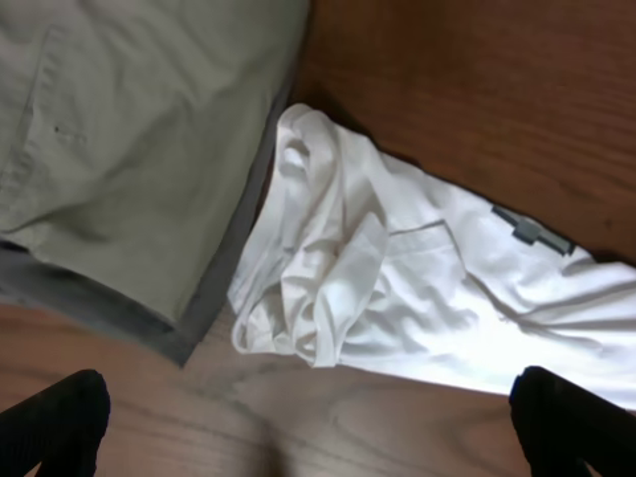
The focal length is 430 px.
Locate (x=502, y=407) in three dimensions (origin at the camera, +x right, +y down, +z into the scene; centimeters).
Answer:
(16.1, 14.7, 37.5)

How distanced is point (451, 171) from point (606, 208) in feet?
0.451

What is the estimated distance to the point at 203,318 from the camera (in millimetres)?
341

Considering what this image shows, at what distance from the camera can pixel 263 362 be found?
1.222ft

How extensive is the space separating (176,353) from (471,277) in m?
0.252

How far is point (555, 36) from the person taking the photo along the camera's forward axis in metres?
0.366

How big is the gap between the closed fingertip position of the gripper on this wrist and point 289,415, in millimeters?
305

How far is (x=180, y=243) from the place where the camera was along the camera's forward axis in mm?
310

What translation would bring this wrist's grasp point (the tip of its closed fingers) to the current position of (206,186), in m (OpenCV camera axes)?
(-0.079, -0.072, 0.219)

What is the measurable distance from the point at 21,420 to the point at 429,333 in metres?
0.340

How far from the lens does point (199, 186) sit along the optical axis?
31.4cm

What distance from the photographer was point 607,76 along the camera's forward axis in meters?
0.367

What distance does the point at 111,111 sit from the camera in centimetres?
31.7

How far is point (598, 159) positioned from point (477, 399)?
23.1 centimetres

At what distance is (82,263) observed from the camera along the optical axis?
304 millimetres

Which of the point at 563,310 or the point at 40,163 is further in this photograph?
the point at 563,310

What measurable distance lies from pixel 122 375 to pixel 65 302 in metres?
0.088

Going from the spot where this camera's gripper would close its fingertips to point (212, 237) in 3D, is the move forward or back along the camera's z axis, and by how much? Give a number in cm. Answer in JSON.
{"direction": "forward", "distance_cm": 22.3}

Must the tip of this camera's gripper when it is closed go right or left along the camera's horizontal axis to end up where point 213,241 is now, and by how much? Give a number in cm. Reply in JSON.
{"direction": "left", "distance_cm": 7.5}

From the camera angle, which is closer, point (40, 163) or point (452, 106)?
point (40, 163)

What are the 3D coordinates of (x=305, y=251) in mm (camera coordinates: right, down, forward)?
(-11, 10, 362)

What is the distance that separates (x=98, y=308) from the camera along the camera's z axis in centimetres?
32.7

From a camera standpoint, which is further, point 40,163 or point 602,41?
point 602,41

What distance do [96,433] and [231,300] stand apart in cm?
27.6

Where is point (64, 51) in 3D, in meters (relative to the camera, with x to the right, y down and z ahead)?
(-0.180, -0.133, 0.300)
